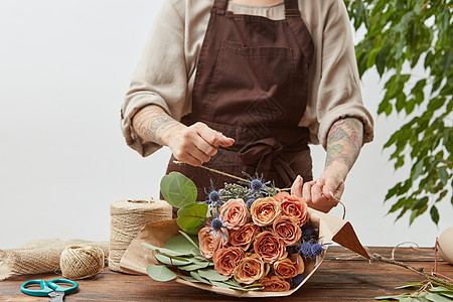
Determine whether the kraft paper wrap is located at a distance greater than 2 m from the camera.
no
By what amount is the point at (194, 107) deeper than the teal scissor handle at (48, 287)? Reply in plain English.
From the camera, the point at (194, 107) is more distant than the teal scissor handle at (48, 287) by 0.43 m.
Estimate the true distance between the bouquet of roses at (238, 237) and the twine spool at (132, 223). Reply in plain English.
From the bouquet of roses at (238, 237) to the twine spool at (132, 223) it is 0.22 m.
